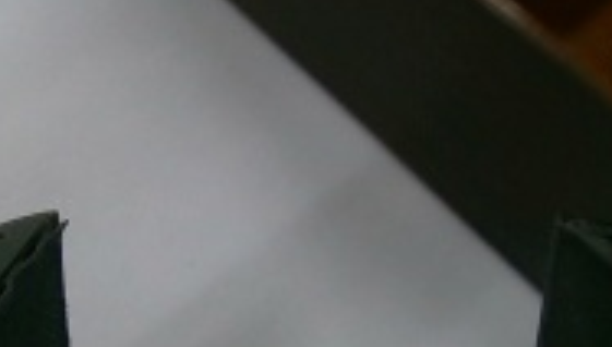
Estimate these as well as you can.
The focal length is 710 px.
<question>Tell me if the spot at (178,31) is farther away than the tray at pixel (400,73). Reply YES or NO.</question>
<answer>YES</answer>
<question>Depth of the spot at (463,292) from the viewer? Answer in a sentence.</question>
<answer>The range from the camera to the spot at (463,292) is 157 mm.</answer>
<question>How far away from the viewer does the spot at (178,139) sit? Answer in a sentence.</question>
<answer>The spot at (178,139) has a depth from the camera of 166 mm.</answer>
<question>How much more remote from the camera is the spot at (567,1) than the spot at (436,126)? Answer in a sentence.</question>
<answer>Subtracting the depth of the spot at (436,126) from that of the spot at (567,1) gives 40 mm.</answer>
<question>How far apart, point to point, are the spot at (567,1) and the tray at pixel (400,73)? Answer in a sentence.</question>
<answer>A string stretched from the spot at (567,1) to the tray at pixel (400,73) would measure 67 mm.</answer>
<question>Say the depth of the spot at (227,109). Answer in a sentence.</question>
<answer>From the viewpoint of this photo, the spot at (227,109) is 170 mm away.</answer>
